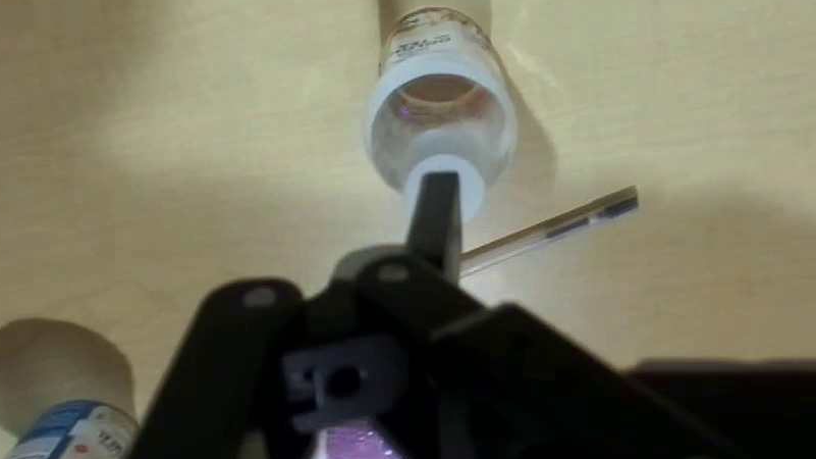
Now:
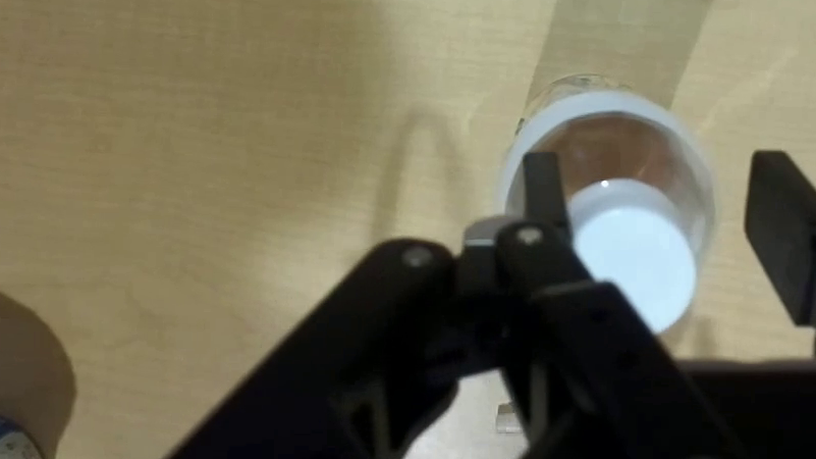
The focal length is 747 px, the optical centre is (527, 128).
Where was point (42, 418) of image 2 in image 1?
[112, 391]
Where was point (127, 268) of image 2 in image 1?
[127, 266]
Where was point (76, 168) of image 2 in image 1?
[52, 209]
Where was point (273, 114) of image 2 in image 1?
[189, 117]
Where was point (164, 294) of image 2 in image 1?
[164, 274]
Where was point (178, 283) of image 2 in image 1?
[171, 263]
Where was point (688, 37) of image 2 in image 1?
out of view
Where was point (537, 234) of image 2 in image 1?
on the gripper
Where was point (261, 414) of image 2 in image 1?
on the gripper
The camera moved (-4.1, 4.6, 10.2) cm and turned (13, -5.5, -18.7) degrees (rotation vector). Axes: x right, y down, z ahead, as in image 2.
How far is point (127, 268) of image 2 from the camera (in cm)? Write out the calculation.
Match in image 1: (127, 266)
Lens distortion: small
Without the rotation = (127, 266) rotated by (-13, 5.5, 18.7) degrees = (148, 309)
Parallax in y = 309 − 268 = 41 px
Pixels from centre = 309 − 128 = 181 px
Depth = (focal length × move down − pixels from centre × move ahead) ÷ parallax = (747 × 4.6 − 181 × 10.2) ÷ 41 = (3436.2 − 1846.2) ÷ 41 = 1590 ÷ 41 = 38.8 cm
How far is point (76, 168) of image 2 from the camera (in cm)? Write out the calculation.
Match in image 1: (52, 209)
Lens distortion: small
Without the rotation = (52, 209) rotated by (-13, 5.5, 18.7) degrees = (108, 230)
Parallax in y = 230 − 168 = 62 px
Pixels from centre = 230 − 128 = 102 px
Depth = (focal length × move down − pixels from centre × move ahead) ÷ parallax = (747 × 4.6 − 102 × 10.2) ÷ 62 = (3436.2 − 1040.4) ÷ 62 = 2395.8 ÷ 62 = 38.6 cm
